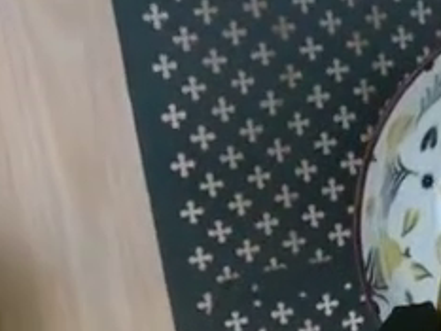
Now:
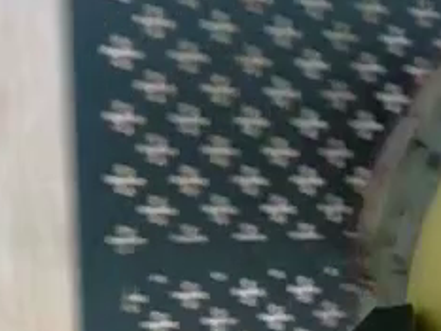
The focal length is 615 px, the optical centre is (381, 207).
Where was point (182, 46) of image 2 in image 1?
[217, 102]
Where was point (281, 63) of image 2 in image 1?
[295, 100]
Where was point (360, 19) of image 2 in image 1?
[353, 53]
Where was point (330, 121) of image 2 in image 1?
[343, 139]
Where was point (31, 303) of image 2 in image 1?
out of view
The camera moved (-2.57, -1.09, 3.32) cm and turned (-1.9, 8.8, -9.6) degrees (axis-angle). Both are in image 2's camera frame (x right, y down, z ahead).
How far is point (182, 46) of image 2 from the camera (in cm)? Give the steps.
In image 1: (217, 102)
Lens distortion: small
With the camera's turn undone = (217, 102) rotated by (1.9, -8.8, 9.6) degrees = (133, 39)
Parallax in x = 133 - 182 = -49 px
Pixels from centre = 133 - 381 = -248 px
Depth = (focal length * move right - pixels from centre * move ahead) / parallax = (615 * (-2.57) - (-248) * 3.32) / (-49) = (-1580.55 - (-823.36)) / (-49) = -757.19 / (-49) = 15.5 cm
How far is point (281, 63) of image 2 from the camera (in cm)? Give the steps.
In image 1: (295, 100)
Lens distortion: small
With the camera's turn undone = (295, 100) rotated by (1.9, -8.8, 9.6) degrees = (217, 54)
Parallax in x = 217 - 281 = -64 px
Pixels from centre = 217 - 381 = -164 px
Depth = (focal length * move right - pixels from centre * move ahead) / parallax = (615 * (-2.57) - (-164) * 3.32) / (-64) = (-1580.55 - (-544.48)) / (-64) = -1036.07 / (-64) = 16.2 cm
